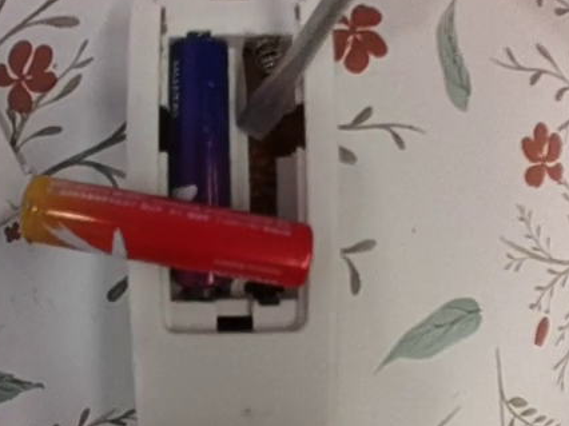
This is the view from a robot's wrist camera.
If someone looks at this photo as it is, which side, right or left, should they search for the red-orange battery seen at (164, 231)?
Left

Suppose the picture is drawn on a screen starting at its bottom row. Which shows up first, the red-orange battery seen at (164, 231) or the purple-blue battery seen at (201, 154)?
The red-orange battery

